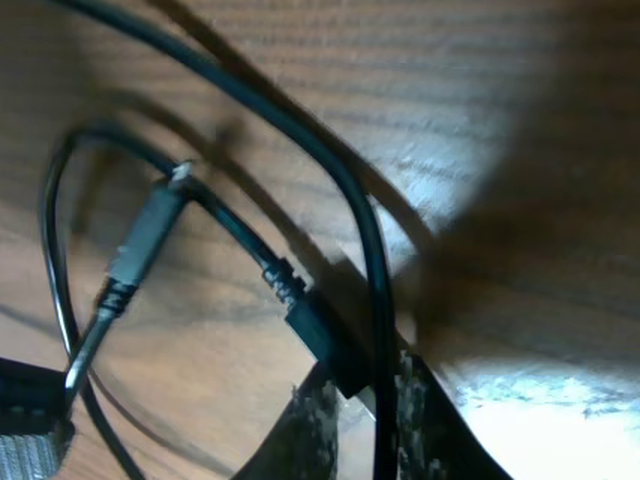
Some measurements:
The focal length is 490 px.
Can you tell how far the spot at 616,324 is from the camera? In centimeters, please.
7.7
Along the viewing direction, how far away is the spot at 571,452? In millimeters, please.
90
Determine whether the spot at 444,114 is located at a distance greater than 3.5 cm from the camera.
Yes
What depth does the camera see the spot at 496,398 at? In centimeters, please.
9.5
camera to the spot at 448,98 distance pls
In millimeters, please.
79
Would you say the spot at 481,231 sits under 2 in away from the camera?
No
